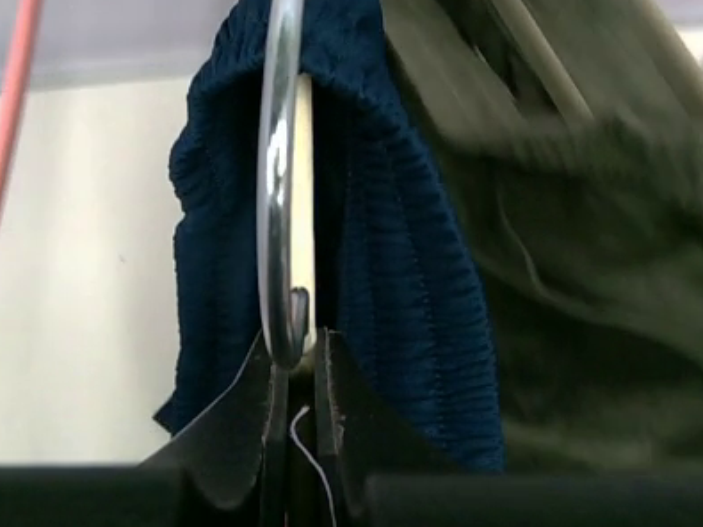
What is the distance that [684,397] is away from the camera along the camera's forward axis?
0.855 feet

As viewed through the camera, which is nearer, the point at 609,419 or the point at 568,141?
the point at 568,141

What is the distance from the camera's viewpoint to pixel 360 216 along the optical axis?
0.166 m

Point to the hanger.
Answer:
(274, 177)

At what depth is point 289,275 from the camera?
125 millimetres

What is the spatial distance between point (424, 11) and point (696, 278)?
0.160 metres

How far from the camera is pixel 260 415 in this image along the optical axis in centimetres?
9.7

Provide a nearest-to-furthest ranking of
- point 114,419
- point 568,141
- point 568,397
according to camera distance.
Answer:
1. point 568,141
2. point 568,397
3. point 114,419

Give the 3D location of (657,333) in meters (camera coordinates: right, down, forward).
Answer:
(0.108, 0.025, 0.250)

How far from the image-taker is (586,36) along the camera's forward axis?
0.951 feet

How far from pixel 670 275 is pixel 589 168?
48 millimetres

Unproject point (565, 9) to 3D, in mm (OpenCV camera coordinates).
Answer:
(89, -106, 291)

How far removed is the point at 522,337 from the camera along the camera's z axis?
1.069ft

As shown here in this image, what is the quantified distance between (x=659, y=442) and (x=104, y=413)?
423 mm

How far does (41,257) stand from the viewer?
59.6 cm

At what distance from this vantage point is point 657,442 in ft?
0.938

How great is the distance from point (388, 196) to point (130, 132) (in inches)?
21.22

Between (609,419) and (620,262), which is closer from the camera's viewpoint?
(620,262)
